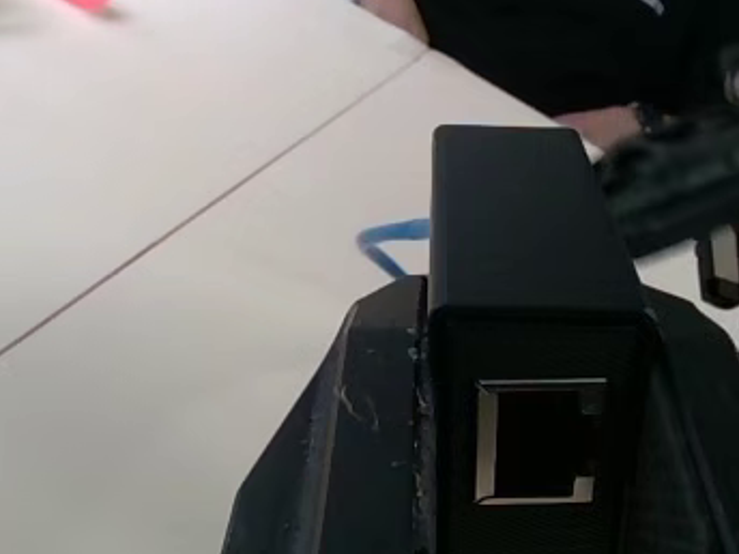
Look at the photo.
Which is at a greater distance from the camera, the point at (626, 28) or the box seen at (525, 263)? The point at (626, 28).
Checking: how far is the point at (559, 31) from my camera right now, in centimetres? 101 centimetres.
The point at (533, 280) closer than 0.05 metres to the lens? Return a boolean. False
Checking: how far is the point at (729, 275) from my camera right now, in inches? 7 inches.
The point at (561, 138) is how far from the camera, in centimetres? 11 centimetres.
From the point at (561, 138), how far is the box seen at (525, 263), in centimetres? 3 centimetres.
